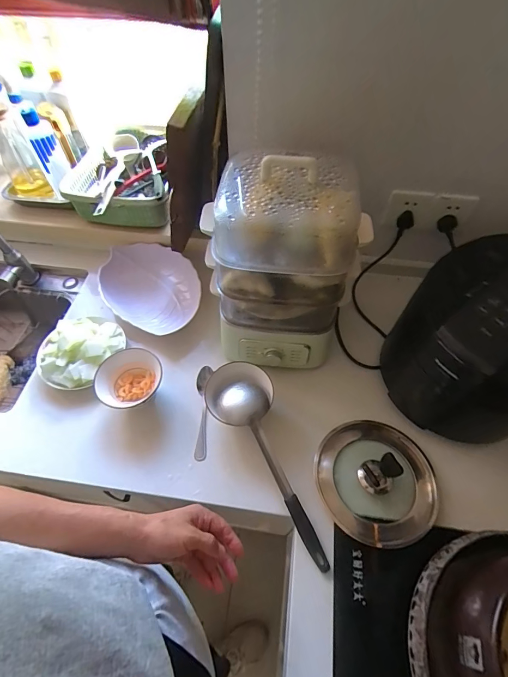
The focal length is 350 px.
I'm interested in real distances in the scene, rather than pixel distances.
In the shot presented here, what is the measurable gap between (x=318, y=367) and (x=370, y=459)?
0.642ft

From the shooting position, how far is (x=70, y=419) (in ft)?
2.190

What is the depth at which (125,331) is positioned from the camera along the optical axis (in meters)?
0.778

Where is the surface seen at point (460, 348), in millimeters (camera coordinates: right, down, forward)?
(288, 13, 485)

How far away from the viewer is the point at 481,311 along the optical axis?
49.4 cm

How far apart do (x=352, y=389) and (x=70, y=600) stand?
0.534 meters

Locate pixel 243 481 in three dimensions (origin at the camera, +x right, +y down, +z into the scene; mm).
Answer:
(-18, 248, 602)

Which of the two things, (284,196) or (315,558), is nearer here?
(284,196)

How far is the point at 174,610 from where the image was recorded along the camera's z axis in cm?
42.6

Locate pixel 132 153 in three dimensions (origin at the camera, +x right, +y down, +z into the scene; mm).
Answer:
(-298, -455, 854)

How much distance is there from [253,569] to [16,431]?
0.827m

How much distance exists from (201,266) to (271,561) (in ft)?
3.035

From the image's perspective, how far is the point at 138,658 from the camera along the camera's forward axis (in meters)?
0.300

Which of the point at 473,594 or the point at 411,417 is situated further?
the point at 411,417

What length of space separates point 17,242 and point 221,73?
0.656 m

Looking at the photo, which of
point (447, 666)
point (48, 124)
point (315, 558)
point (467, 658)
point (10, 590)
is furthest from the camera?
point (48, 124)

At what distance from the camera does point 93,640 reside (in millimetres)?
265

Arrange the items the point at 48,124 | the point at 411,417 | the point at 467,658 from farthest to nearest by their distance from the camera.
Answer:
the point at 48,124 → the point at 411,417 → the point at 467,658

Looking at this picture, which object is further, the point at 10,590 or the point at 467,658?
the point at 467,658

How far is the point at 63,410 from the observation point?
2.220 feet

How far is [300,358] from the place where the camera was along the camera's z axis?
680 millimetres

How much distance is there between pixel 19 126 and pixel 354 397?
34.99 inches

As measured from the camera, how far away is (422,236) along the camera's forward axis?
75.2 cm
